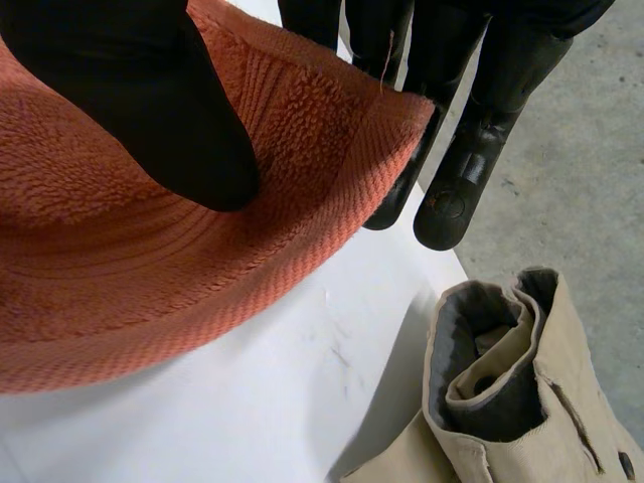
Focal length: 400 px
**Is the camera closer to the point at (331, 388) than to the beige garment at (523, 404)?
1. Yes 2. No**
2.

